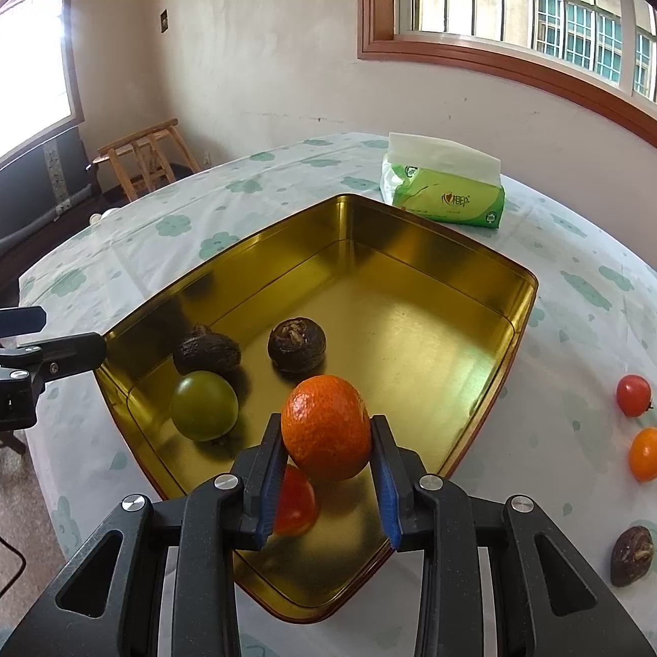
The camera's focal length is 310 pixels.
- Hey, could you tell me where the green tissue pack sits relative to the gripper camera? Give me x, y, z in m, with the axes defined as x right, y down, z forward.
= (0.111, -0.169, 0.277)
